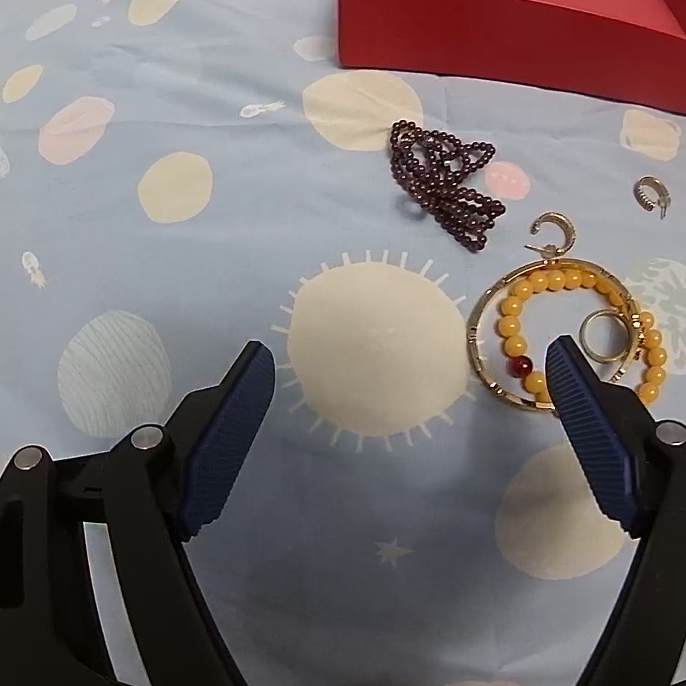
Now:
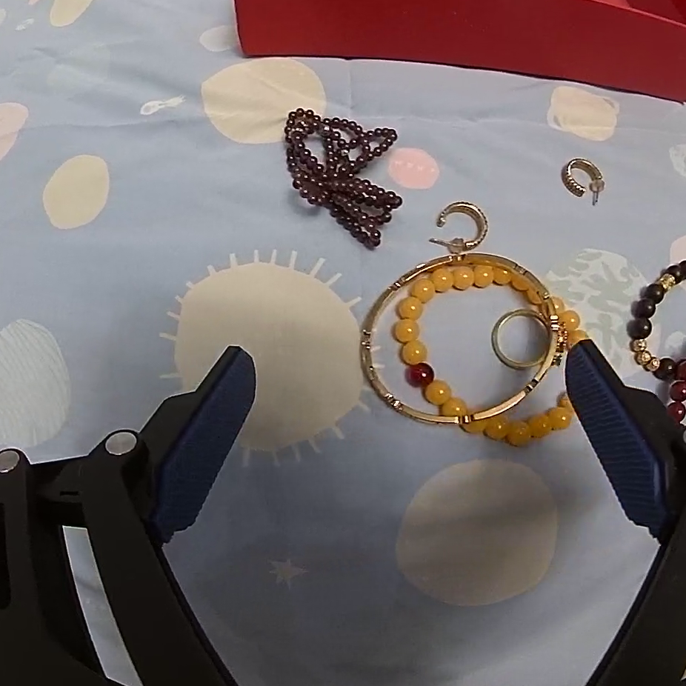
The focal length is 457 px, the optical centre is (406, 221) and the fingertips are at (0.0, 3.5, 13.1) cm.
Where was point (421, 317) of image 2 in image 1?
[521, 315]
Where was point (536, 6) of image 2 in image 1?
[614, 36]
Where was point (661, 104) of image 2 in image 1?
out of view
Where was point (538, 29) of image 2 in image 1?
[613, 56]
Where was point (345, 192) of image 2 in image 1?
[453, 200]
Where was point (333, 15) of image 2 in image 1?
[427, 33]
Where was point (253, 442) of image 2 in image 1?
[366, 429]
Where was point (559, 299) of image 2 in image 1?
[637, 301]
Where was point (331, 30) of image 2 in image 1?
[424, 47]
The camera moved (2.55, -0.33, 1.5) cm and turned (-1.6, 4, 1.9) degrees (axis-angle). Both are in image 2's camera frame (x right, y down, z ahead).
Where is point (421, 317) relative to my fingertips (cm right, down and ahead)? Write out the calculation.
Match in image 1: (521, 315)
Lens distortion: too large to triangulate
Depth by eye ≈ 14.5 cm
Right of the camera = (x - centre x) · depth / focal length = (421 - 406) · 14.5 / 457 = 0.5 cm
Down from the camera = (y - centre y) · depth / focal length = (317 - 221) · 14.5 / 457 = 3.0 cm
From the fingertips = (right, down, depth) - fingertips = (0.5, 3.0, 14.5) - (0.0, 3.5, 13.1) = (0.5, -0.5, 1.4) cm
If I closed now, would that point be between the fingertips? maybe
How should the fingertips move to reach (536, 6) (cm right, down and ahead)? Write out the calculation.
Match in image 1: (614, 36)
Lens distortion: too large to triangulate
Depth by eye ≈ 17.3 cm
Right of the camera ≈ 5.5 cm
Down from the camera ≈ -9.1 cm
From the fingertips = (right, down, depth) - fingertips = (5.5, -9.1, 17.3) - (0.0, 3.5, 13.1) = (5.5, -12.6, 4.2) cm
If I closed now, would that point be between the fingertips? no
